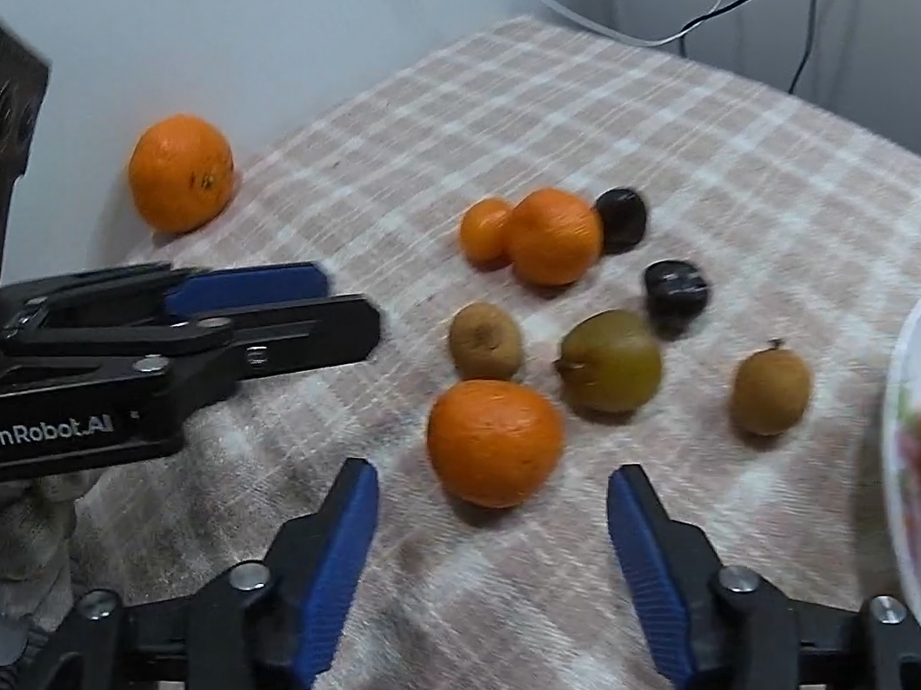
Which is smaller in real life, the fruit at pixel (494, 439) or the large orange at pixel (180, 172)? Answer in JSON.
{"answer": "fruit"}
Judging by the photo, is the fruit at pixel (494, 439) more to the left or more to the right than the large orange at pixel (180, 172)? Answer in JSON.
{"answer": "right"}
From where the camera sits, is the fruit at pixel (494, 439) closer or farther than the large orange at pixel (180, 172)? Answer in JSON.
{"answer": "closer"}
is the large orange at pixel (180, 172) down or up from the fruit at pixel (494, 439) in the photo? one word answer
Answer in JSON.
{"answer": "up"}
